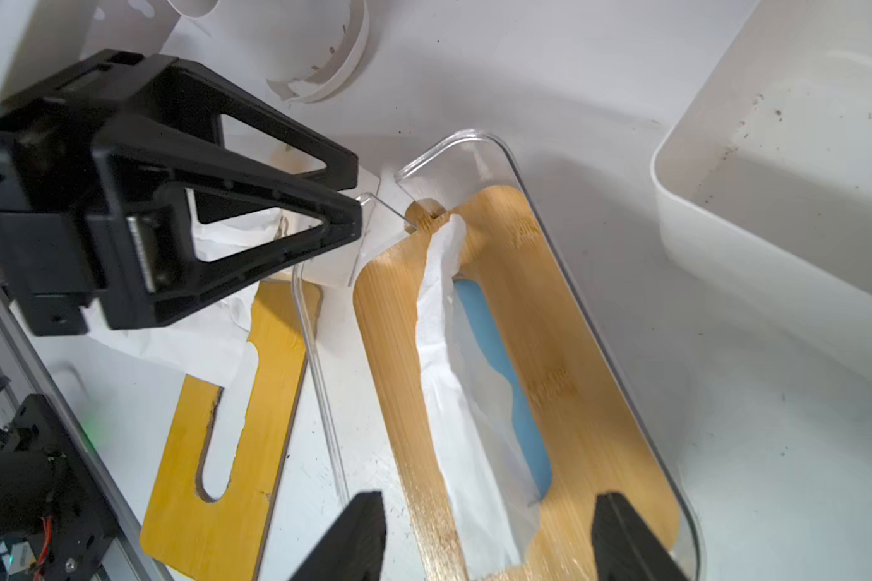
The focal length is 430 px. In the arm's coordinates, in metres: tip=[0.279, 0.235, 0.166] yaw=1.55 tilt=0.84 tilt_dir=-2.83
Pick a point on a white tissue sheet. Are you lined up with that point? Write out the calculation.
White tissue sheet: pixel (497, 489)
Where the gripper would land if lowered vertically: (562, 471)
Offset right in the picture: about -0.009 m
Offset up in the picture: about 0.000 m
Picture right, in the arm's axes = (cos(yaw), sin(yaw)) = (cos(1.55), sin(1.55)) = (0.021, 1.000)
Picture up, in the arm's axes = (-sin(yaw), cos(yaw)) = (-1.000, 0.021)
Move = offset right * picture right + offset up * picture up = -0.009 * (0.021, 1.000) + 0.000 * (-1.000, 0.021) = (0.000, -0.009) m
Goal = tip + move = (0.279, 0.235) + (0.000, -0.009) = (0.279, 0.226) m
Length of the move = sqrt(0.000^2 + (-0.009)^2) = 0.009 m
Lined up (within 0.02 m)? 0.009 < 0.02, so yes
